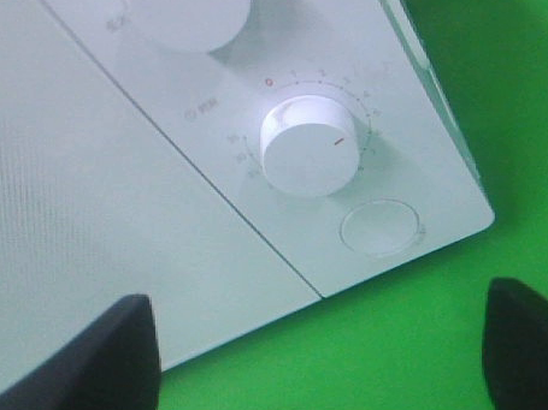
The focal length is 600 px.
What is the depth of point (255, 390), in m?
0.31
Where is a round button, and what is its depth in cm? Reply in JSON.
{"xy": [382, 227], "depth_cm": 26.7}
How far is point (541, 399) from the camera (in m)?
0.10
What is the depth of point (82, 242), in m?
0.26
